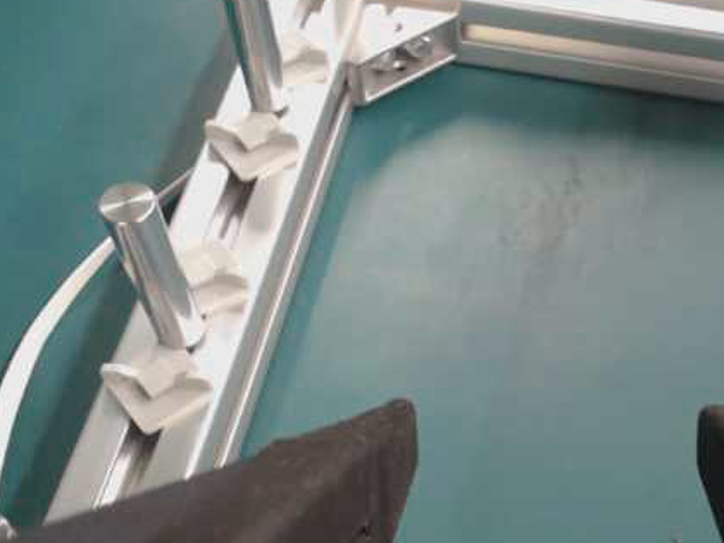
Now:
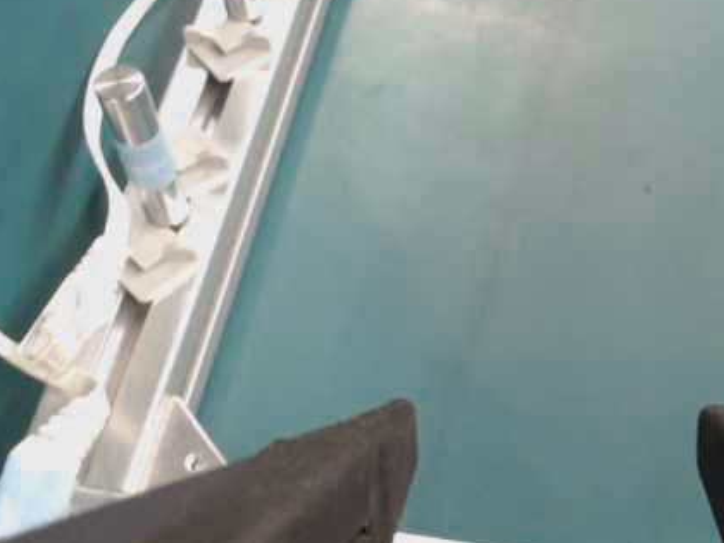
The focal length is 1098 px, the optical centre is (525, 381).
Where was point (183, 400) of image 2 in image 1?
out of view
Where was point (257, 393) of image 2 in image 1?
out of view
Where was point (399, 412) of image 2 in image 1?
on the gripper
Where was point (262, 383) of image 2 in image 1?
out of view
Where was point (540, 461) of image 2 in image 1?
out of view
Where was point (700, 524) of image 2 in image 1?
out of view
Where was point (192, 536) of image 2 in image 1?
on the gripper
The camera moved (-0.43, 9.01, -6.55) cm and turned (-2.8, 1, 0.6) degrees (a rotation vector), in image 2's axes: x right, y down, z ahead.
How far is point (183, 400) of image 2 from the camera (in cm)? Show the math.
Match in image 1: out of view, so can't triangulate
Estimated depth ≈ 29.2 cm
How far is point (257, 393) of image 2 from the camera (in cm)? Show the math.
Match in image 1: out of view, so can't triangulate
Estimated depth ≈ 31.4 cm
